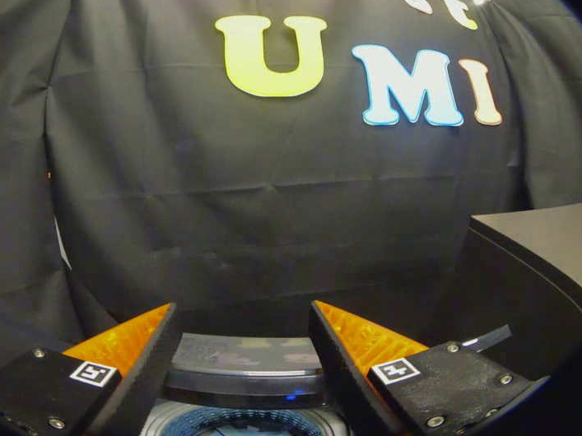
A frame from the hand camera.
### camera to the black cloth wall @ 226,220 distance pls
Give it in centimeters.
About 71.9 cm

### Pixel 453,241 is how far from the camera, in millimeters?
About 867 mm

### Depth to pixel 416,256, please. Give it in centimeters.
About 86.9 cm

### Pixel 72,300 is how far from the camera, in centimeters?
About 52.8 cm

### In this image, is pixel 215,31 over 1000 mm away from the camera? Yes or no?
No

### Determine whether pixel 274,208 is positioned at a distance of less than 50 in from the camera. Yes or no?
Yes

